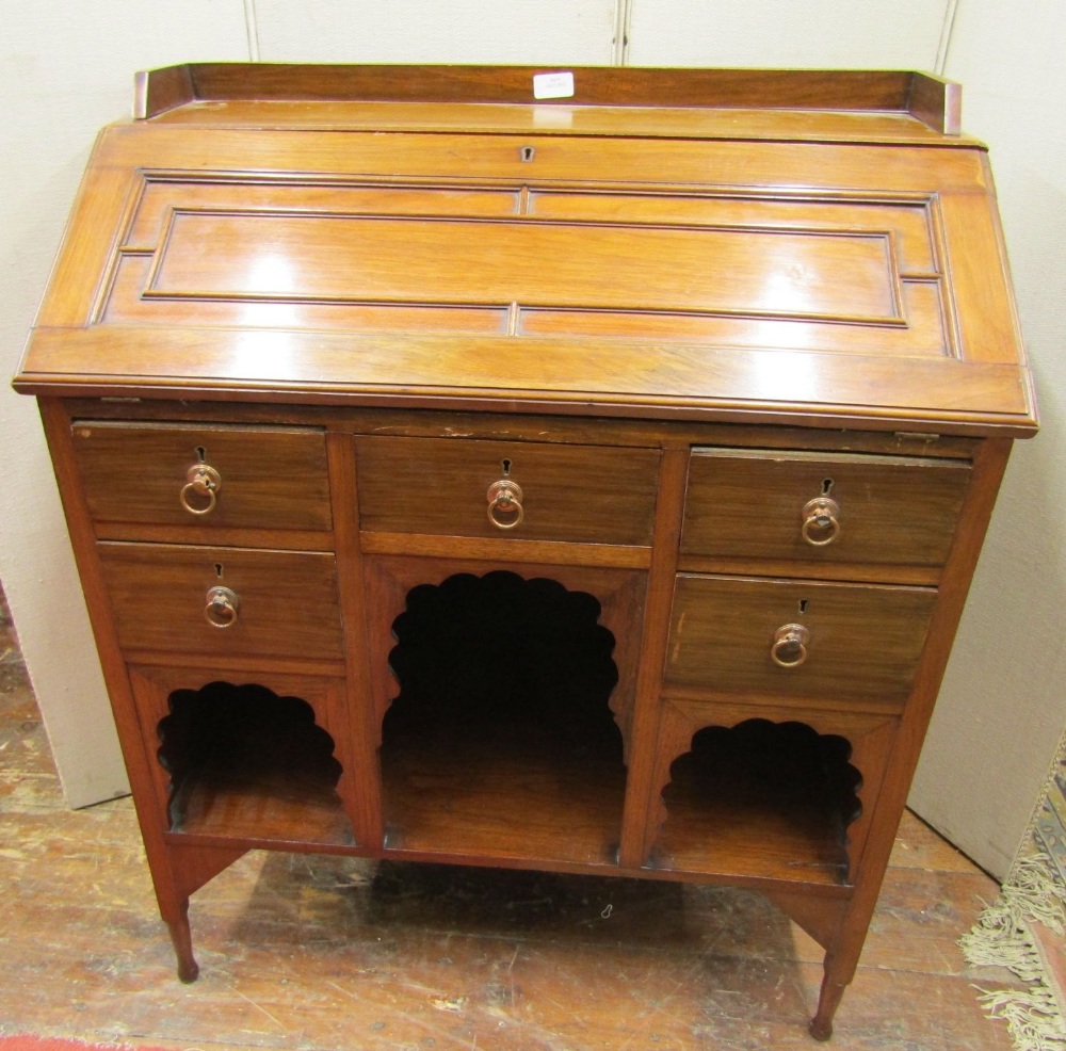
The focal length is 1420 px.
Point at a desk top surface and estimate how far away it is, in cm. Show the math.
Location: (546, 252)
Endpoints: (68, 237), (1001, 259)
Size in pixels = sqrt((1001 - 68)^2 + (259 - 237)^2) = 933 px
Actual size ≈ 89.4 cm
Distance = focal length * actual size / size in pixels = 1420 * 89.4 / 933 = 136.1 cm
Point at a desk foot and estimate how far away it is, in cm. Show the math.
Location: (183, 944)
Endpoints: (181, 903), (188, 983)
Size in pixels = sqrt((188 - 181)^2 + (983 - 903)^2) = 80 px
Actual size ≈ 9.0 cm
Distance = focal length * actual size / size in pixels = 1420 * 9.0 / 80 = 159.8 cm
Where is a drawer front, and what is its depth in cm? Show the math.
Location: (516, 478)
Endpoints: (358, 482), (655, 497)
Size in pixels = sqrt((655 - 358)^2 + (497 - 482)^2) = 297 px
Actual size ≈ 27.6 cm
Distance = focal length * actual size / size in pixels = 1420 * 27.6 / 297 = 132.0 cm
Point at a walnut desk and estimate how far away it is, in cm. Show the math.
Location: (530, 468)
Endpoints: (52, 453), (1000, 475)
Size in pixels = sqrt((1000 - 52)^2 + (475 - 453)^2) = 948 px
Actual size ≈ 91.4 cm
Distance = focal length * actual size / size in pixels = 1420 * 91.4 / 948 = 136.9 cm
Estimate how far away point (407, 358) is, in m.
1.295
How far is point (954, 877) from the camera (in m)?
1.776
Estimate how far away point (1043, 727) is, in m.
1.699
